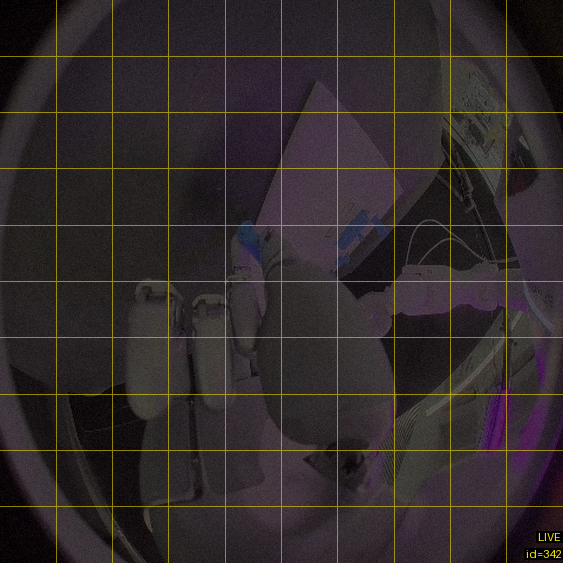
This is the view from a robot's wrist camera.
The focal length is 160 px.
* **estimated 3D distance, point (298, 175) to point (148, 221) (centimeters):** 12.3
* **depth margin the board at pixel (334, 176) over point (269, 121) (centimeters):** 6.5
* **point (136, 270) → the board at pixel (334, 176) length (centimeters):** 20.4
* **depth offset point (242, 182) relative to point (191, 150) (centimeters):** 3.7
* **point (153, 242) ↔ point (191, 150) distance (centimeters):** 6.4
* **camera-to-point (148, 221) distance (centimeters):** 8.6
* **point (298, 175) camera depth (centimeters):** 12.7
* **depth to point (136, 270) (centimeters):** 10.6
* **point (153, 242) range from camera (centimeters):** 10.0
